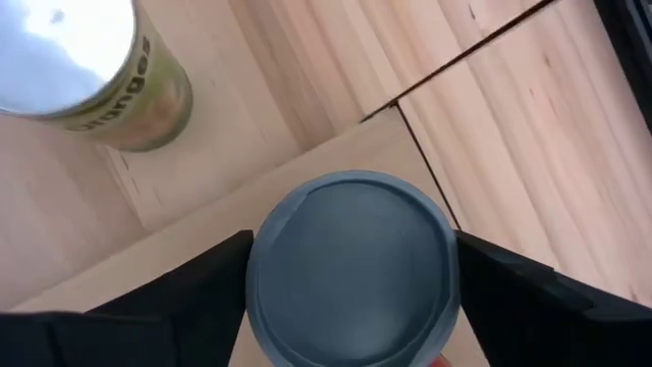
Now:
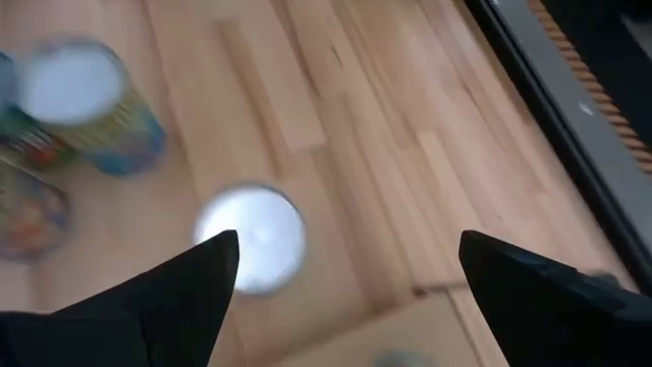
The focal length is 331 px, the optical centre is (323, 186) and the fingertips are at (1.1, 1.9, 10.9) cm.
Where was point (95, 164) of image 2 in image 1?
out of view
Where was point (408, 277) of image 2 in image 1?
[354, 111]
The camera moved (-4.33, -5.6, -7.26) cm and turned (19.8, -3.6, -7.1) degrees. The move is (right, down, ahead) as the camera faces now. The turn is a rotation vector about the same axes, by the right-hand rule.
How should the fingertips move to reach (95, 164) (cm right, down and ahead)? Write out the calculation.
Match in image 1: out of view, so can't triangulate
Depth ≈ 27.4 cm
Right of the camera ≈ -19.1 cm
Down from the camera ≈ -1.8 cm
Offset = (right, down, depth) - fingertips = (-19.1, -1.8, 27.4) - (1.1, 1.9, 10.9) = (-20.2, -3.7, 16.5) cm
Between the fingers? no
